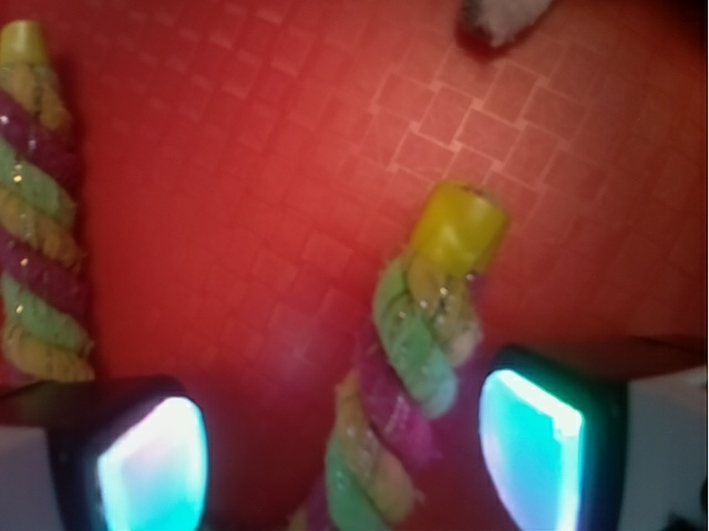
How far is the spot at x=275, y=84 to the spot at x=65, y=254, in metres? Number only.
0.063

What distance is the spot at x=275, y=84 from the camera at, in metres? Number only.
0.080

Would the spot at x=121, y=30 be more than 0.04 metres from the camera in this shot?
Yep.

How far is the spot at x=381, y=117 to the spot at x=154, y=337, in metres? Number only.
0.076

